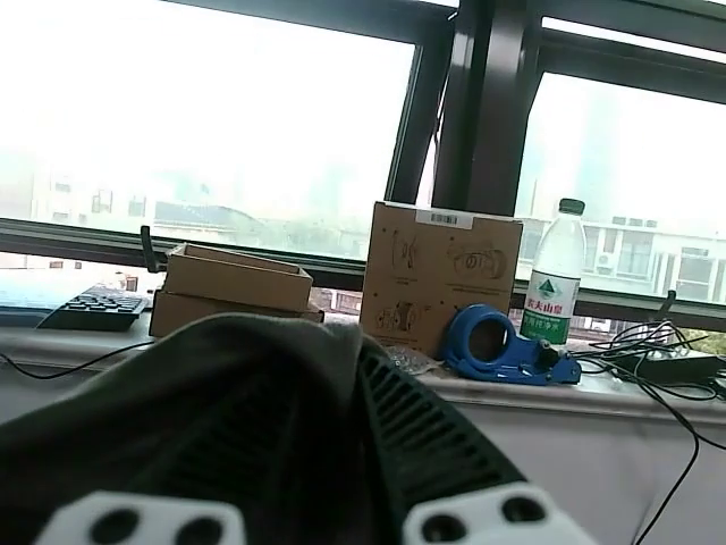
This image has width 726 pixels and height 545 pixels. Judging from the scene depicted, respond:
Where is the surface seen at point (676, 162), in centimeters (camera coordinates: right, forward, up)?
(57.6, 100.3, 21.4)

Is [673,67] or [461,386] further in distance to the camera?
[673,67]

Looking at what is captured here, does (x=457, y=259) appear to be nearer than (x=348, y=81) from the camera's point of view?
Yes

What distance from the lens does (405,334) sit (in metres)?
0.68

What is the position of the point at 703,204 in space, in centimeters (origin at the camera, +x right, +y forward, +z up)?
(64.0, 102.0, 13.5)

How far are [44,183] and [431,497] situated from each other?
1027 mm

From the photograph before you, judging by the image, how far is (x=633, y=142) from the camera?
0.99 m

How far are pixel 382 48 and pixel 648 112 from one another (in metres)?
0.52

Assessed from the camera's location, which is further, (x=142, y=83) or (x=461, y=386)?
(x=142, y=83)

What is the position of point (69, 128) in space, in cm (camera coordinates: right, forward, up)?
(-54.1, 89.1, 24.9)

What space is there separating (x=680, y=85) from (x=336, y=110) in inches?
25.31

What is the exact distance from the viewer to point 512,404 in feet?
2.00

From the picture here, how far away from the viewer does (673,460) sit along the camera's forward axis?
647 mm

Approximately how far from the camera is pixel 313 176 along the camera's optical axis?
0.95m

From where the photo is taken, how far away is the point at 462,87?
0.78 meters

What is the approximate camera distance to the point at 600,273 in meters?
1.02

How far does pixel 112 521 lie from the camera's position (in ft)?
0.24

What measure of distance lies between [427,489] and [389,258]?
1.907 feet

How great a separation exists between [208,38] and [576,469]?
88.5 centimetres

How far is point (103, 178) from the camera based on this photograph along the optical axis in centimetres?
90.8

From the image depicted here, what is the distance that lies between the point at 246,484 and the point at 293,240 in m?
0.89
